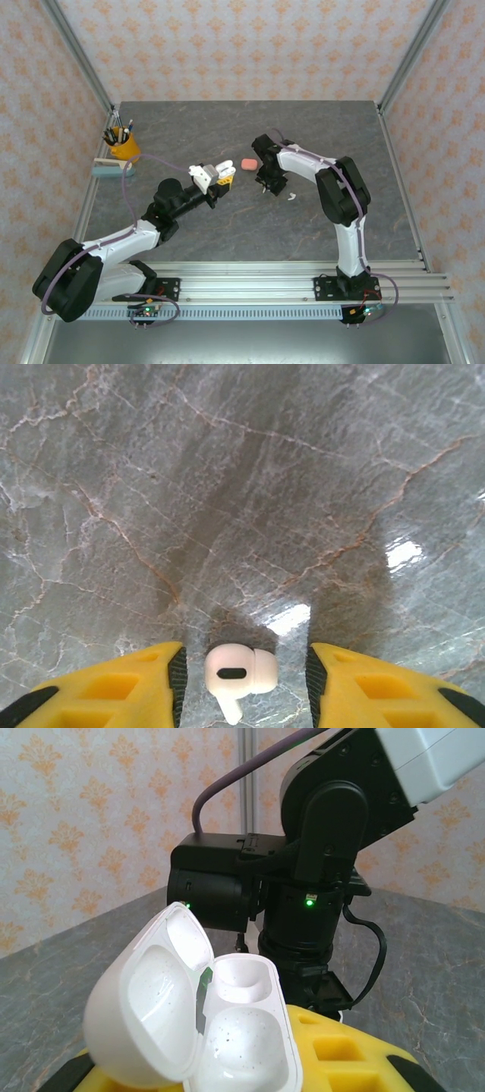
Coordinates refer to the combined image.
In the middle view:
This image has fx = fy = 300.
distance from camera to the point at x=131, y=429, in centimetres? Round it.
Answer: 7 centimetres from the camera.
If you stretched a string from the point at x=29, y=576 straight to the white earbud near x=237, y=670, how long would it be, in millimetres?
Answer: Just about 71 millimetres.
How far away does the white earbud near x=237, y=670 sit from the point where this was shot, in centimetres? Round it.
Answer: The camera is 8 centimetres from the white earbud near x=237, y=670.
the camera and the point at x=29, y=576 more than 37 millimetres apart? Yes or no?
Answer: yes
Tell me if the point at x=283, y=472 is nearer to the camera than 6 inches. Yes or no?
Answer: yes
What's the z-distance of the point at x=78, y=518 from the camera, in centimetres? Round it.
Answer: 8 centimetres, roughly.
